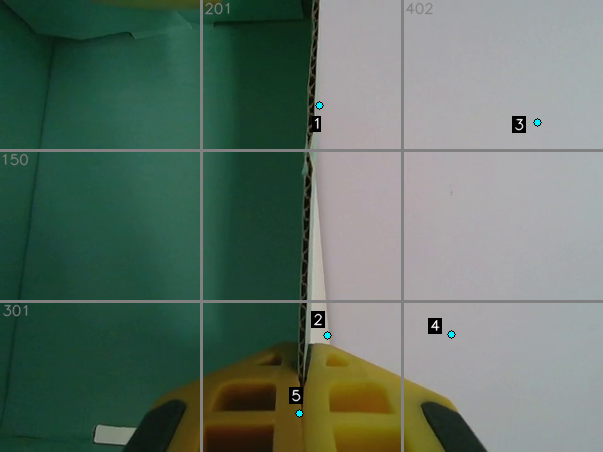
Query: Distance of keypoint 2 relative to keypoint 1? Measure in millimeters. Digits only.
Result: 338
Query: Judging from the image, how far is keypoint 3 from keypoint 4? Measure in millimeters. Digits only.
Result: 304
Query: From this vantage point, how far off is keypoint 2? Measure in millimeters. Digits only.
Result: 568
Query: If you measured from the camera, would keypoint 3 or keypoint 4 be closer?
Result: keypoint 3
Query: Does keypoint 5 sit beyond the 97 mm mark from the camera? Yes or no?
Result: no
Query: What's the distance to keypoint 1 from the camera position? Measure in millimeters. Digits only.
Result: 473
